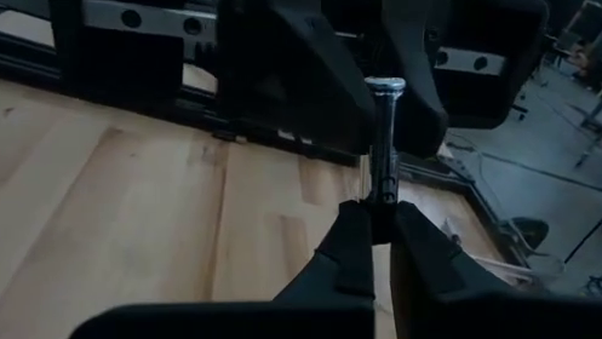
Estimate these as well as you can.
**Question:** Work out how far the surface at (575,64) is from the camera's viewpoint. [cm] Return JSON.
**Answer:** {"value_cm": 425.6}

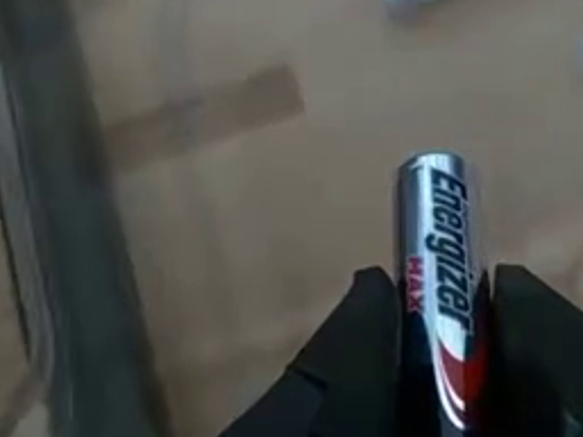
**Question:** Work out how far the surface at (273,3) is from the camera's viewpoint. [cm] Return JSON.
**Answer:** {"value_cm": 18.5}

